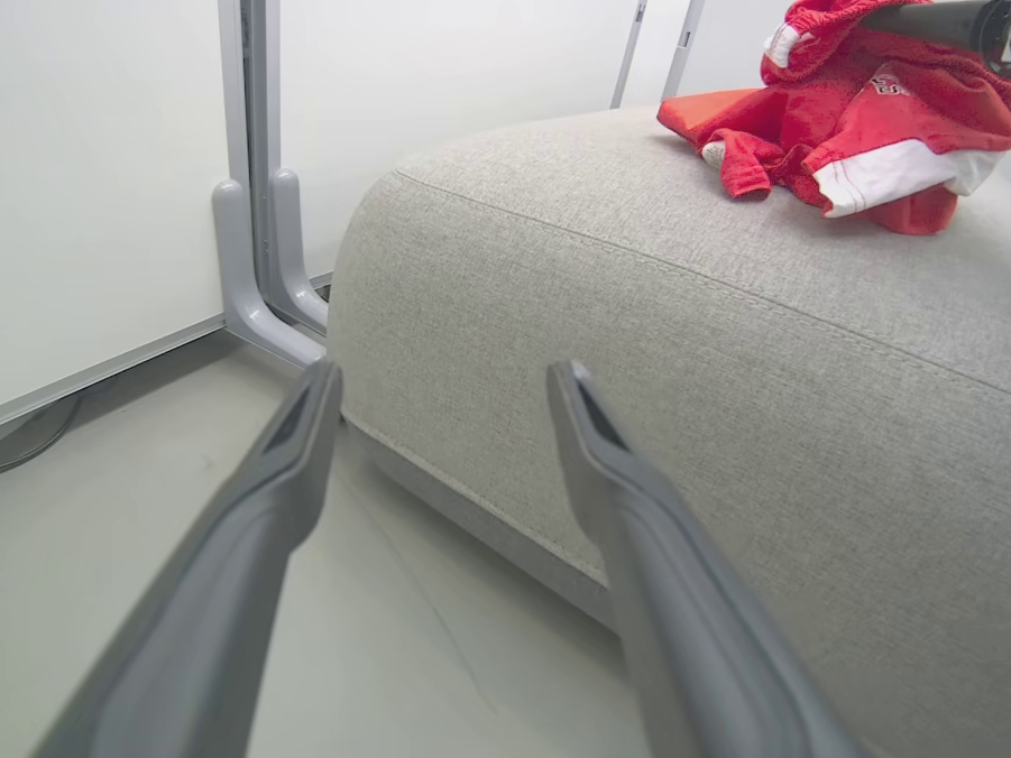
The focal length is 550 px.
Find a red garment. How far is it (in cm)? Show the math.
Location: (878, 126)
Edge pixels: (766, 44), (955, 203)
Size in pixels = √((955 - 766)² + (203 - 44)²) = 247 px
True size ≈ 14.7 cm
Depth = focal length × true size / size in pixels = 550 × 14.7 / 247 = 32.7 cm
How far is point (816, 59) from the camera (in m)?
0.327
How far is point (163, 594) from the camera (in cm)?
6.1
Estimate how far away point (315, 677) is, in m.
0.412
